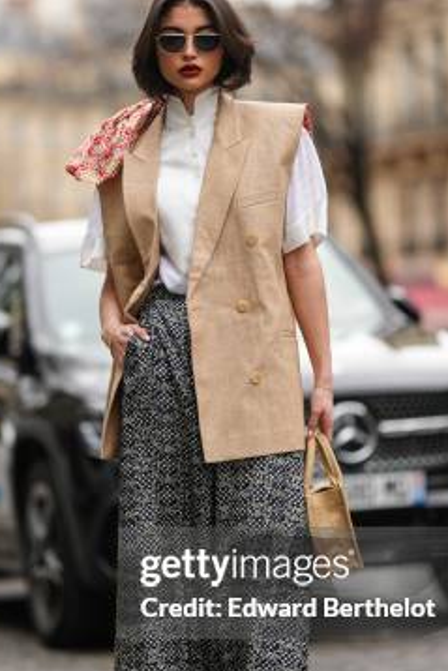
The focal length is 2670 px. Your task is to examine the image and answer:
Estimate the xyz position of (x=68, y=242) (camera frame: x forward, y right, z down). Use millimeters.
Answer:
(11311, -659, -393)

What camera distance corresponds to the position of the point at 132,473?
583 cm

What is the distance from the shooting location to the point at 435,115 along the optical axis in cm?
6967

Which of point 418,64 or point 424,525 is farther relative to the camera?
point 418,64

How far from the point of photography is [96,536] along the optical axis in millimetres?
9944

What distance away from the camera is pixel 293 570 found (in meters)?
5.72

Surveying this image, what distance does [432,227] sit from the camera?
6986cm

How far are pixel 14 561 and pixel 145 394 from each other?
5236mm

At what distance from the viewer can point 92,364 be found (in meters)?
10.4

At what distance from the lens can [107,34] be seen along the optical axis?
142 ft

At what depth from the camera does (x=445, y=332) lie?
1099cm

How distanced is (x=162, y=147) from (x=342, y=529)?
3.06ft

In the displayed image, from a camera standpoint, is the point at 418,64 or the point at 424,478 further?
the point at 418,64

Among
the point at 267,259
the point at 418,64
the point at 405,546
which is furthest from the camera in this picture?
the point at 418,64

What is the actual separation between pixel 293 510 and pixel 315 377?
0.30m

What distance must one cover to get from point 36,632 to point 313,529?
5.54 meters

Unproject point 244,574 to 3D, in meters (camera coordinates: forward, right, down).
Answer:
(5.73, 0.04, 0.51)

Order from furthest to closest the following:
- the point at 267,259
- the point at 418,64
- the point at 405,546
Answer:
the point at 418,64 → the point at 405,546 → the point at 267,259

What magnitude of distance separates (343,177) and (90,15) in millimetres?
5278

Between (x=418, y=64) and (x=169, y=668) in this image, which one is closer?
(x=169, y=668)

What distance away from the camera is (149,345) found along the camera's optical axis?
5.81 m

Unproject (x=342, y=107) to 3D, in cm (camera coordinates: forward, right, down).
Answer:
(4526, 200, -385)

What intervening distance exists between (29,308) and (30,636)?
4.53 ft
